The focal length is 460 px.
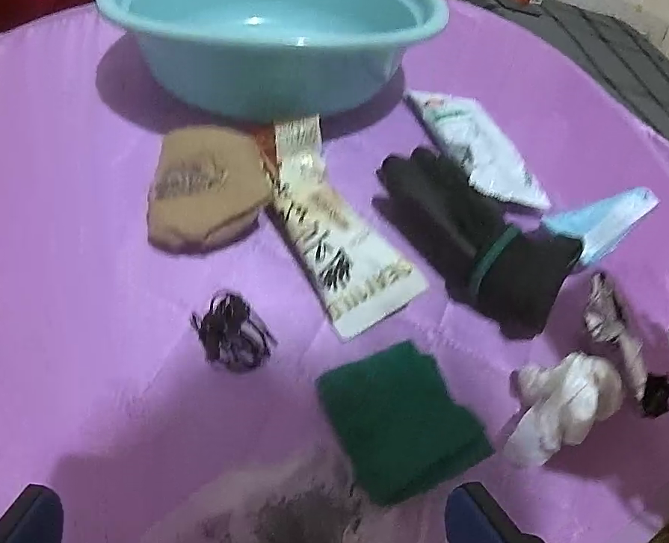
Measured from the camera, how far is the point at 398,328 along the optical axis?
0.837ft

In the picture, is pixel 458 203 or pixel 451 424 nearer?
pixel 451 424

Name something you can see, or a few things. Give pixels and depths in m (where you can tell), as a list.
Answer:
- blue basin (270, 27): 0.419 m
- clear bag (281, 542)
- brown sock (202, 187): 0.243 m
- little black hair tie (230, 329)
- green cloth (401, 423): 0.212 m

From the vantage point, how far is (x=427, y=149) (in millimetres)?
321

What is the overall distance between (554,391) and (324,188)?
17.8cm

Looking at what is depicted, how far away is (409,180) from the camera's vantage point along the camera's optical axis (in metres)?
0.28

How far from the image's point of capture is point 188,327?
231mm

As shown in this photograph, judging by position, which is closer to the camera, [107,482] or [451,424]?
[107,482]

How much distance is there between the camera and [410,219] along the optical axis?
292 mm

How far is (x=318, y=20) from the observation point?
42.2 cm

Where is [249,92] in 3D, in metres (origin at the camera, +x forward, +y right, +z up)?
(0.286, -0.051, 0.120)

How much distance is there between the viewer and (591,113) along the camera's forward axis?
0.44 metres

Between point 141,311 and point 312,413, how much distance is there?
10.6 cm

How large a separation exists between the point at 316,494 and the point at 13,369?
0.562 feet

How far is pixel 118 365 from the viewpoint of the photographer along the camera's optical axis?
0.21 meters

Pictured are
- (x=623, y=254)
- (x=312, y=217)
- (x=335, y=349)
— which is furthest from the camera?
(x=623, y=254)

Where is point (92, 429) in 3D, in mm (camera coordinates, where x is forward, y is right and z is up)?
(190, -116, -74)

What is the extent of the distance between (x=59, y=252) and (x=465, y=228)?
0.795ft
